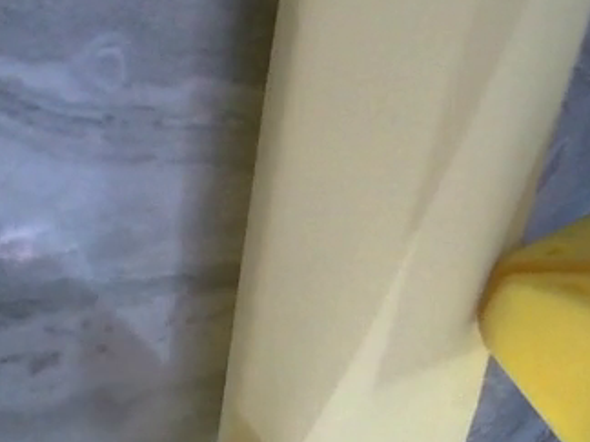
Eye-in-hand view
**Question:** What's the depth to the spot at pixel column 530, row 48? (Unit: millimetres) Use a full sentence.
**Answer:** The spot at pixel column 530, row 48 is at a depth of 125 millimetres.

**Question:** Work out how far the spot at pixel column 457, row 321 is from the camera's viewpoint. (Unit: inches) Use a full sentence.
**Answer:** From the lens, the spot at pixel column 457, row 321 is about 5.5 inches away.

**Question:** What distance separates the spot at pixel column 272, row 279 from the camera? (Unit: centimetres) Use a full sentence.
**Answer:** The spot at pixel column 272, row 279 sits 8.1 centimetres from the camera.

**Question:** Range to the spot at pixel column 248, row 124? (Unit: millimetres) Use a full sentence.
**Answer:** From the viewpoint of this photo, the spot at pixel column 248, row 124 is 73 millimetres away.

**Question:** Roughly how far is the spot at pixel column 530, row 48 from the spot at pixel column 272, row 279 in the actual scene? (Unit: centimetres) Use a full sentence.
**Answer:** As the crow flies, the spot at pixel column 530, row 48 to the spot at pixel column 272, row 279 is 7.1 centimetres.

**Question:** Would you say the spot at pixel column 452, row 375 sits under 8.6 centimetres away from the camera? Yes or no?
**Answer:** No

